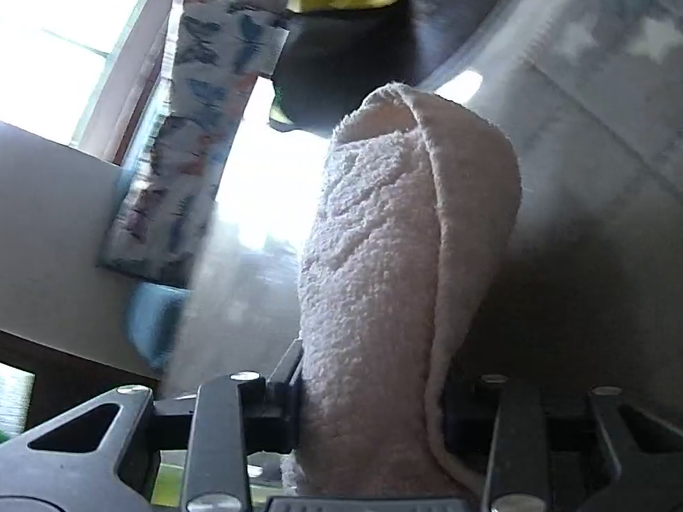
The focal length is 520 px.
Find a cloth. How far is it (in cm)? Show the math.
Pixel: (422, 181)
Endpoints: (300, 281), (478, 306)
Size in pixels = sqrt((478 - 300)^2 + (306 - 281)^2) = 180 px
True size: about 4.3 cm
Depth = focal length * true size / size in pixels = 520 * 4.3 / 180 = 12.4 cm
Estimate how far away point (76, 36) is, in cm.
240.5
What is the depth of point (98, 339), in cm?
175.7
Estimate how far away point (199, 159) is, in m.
1.770
